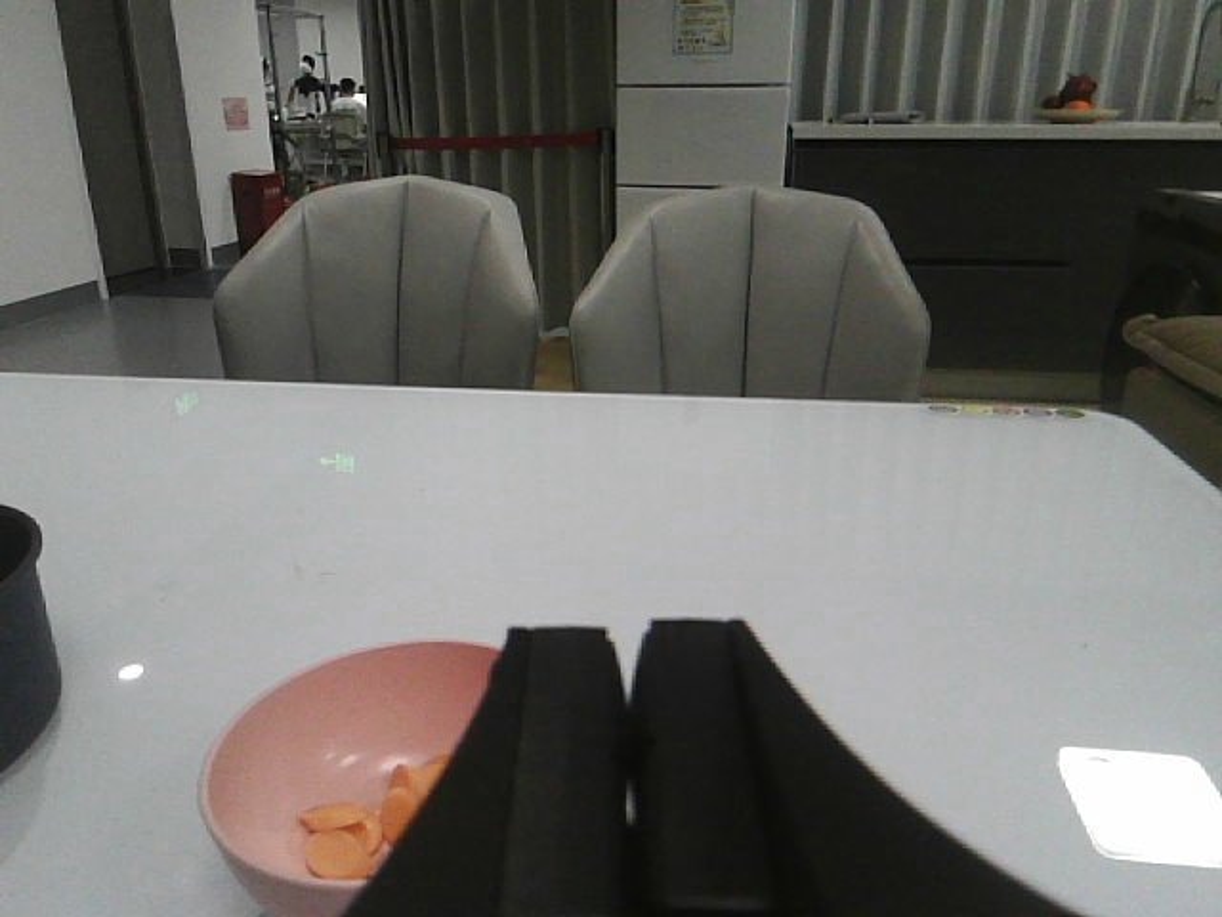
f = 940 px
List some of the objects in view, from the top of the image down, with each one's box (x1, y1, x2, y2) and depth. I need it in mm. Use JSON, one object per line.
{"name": "gray chair", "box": [214, 176, 540, 388], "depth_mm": 1447}
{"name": "gray chair", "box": [569, 187, 930, 401], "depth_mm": 1339}
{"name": "brown couch", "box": [1121, 315, 1222, 487], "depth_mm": 1432}
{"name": "pink bowl", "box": [199, 642, 496, 917], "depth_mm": 391}
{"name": "orange carrot slice", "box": [300, 802, 370, 833], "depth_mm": 367}
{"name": "orange carrot slice", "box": [342, 814, 384, 856], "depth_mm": 366}
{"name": "orange carrot slice", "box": [306, 829, 372, 879], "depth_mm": 351}

